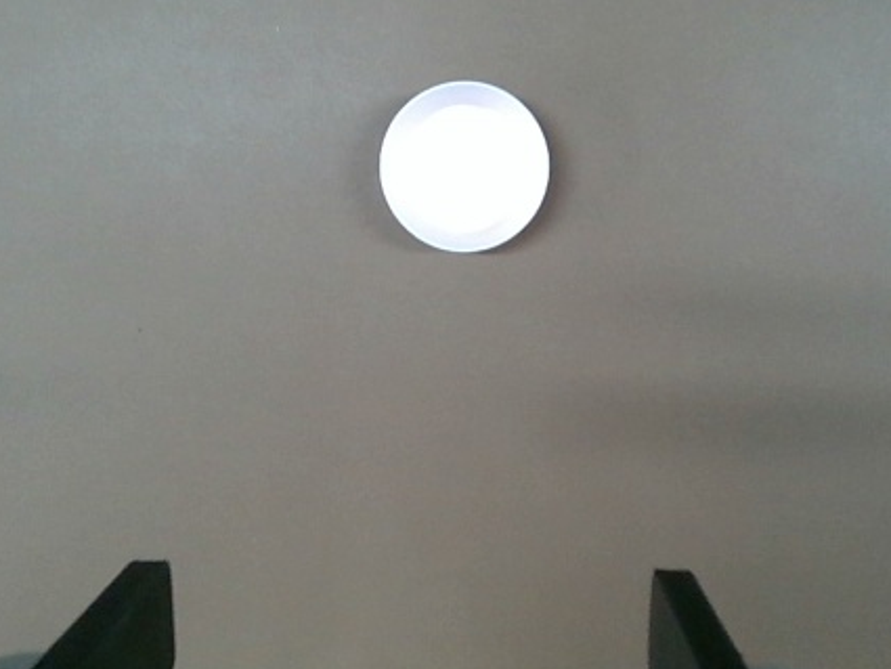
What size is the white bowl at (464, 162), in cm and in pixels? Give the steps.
True size ≈ 12.1 cm
Opposite edges: (464, 82), (464, 250)
Size in pixels = 250 - 82 = 168 px
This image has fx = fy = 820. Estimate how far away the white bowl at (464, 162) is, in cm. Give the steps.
Distance = focal length * true size / size in pixels = 820 * 12.1 / 168 = 59.1 cm
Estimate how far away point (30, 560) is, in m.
0.675
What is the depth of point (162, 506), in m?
0.664
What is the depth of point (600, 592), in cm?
66.1
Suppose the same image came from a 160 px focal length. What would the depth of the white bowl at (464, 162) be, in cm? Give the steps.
Distance = focal length * true size / size in pixels = 160 * 12.1 / 168 = 11.5 cm
